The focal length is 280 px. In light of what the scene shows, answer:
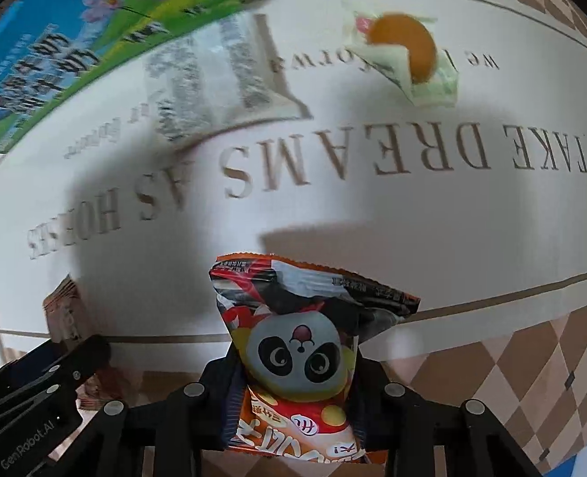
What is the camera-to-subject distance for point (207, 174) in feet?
0.431

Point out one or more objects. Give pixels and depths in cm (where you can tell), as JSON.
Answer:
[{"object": "white printed packet", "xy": [218, 75], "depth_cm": 13.1}, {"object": "orange cake", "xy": [407, 53], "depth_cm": 11.6}, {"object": "blue-and-green box", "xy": [71, 48]}, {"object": "orange-and-black panda snack bag", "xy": [295, 347], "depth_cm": 7.6}, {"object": "brown packet", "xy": [65, 315], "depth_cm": 13.4}]

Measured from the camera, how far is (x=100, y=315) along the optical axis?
14.4cm

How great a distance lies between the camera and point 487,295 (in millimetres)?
111

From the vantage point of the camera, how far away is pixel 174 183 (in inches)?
5.29

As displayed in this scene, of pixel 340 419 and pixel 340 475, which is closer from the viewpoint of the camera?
pixel 340 419

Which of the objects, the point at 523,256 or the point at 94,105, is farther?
the point at 94,105

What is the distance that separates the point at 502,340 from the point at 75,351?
24.6 centimetres

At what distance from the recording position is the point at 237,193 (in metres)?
0.129

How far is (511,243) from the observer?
10.9cm

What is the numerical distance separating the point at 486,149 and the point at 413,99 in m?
0.045

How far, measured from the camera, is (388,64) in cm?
11.8

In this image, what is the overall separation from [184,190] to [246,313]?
0.082 metres

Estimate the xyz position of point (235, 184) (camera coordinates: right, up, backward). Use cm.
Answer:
(-2.8, 2.6, -12.9)

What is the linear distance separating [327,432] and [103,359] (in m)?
0.150

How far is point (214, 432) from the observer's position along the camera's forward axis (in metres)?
0.056

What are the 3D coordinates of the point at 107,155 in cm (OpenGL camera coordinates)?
(-11.8, 5.6, -14.2)

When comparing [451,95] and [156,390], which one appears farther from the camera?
[156,390]
